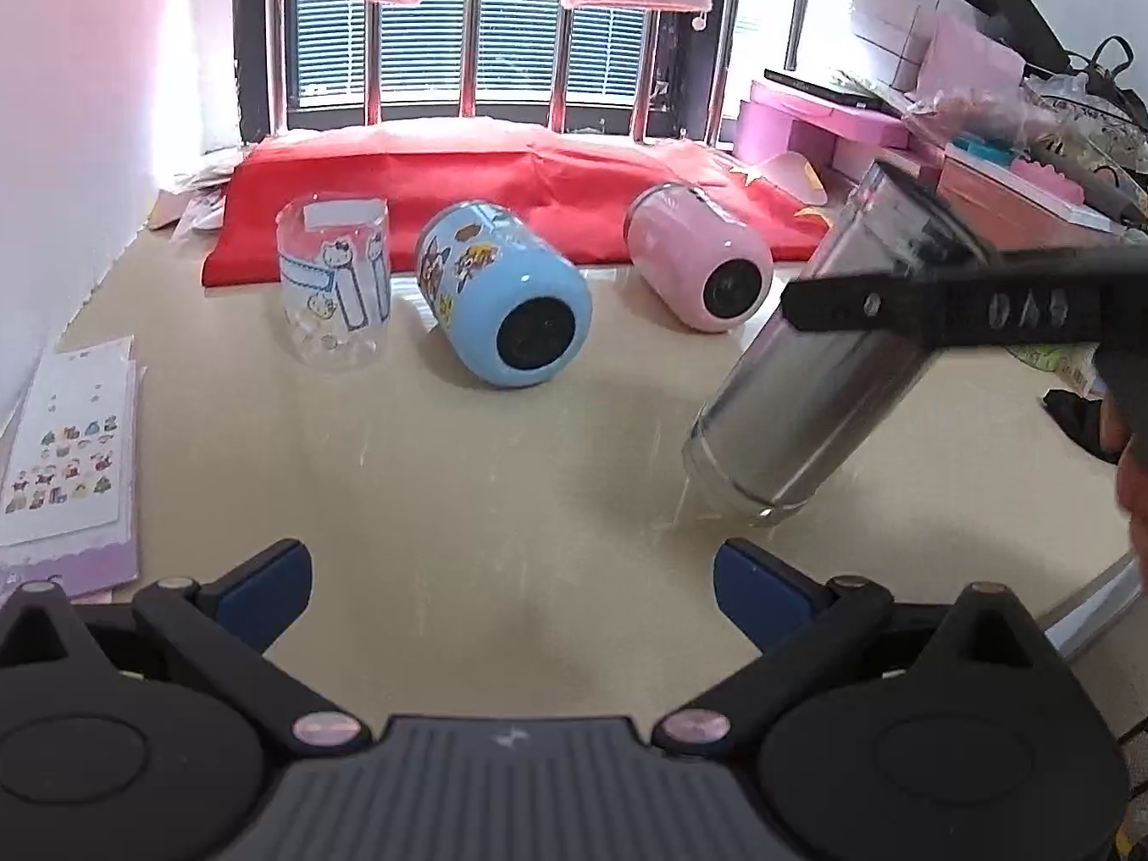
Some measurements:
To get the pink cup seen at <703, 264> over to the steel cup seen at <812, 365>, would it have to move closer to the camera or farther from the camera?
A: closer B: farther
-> A
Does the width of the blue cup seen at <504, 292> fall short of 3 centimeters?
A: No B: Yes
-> A
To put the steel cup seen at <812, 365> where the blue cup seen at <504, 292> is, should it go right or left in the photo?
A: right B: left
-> B
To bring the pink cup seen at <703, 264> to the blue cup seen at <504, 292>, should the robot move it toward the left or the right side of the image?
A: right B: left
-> B
